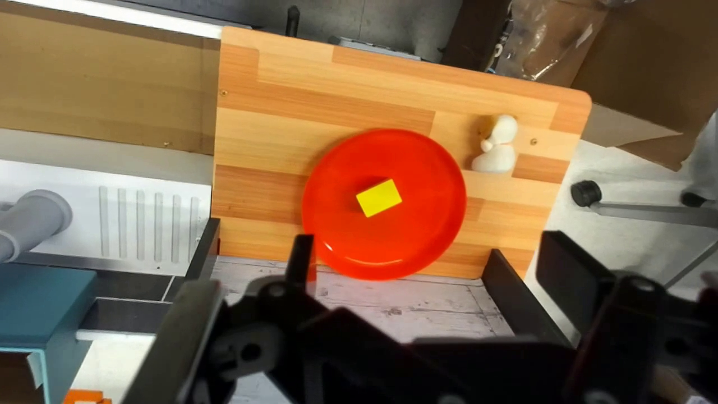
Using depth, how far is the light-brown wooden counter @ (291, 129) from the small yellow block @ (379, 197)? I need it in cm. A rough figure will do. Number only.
12

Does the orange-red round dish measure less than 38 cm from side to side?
Yep.

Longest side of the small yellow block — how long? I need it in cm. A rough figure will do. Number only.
4

